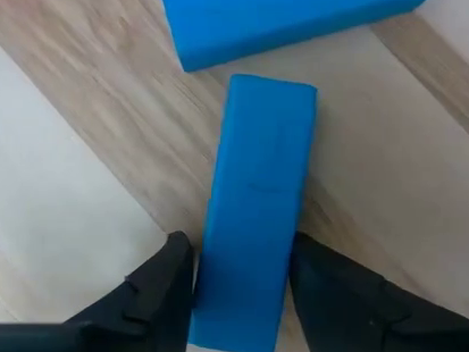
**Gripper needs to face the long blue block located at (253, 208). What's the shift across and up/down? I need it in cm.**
0.3 centimeters right, 1.7 centimeters up

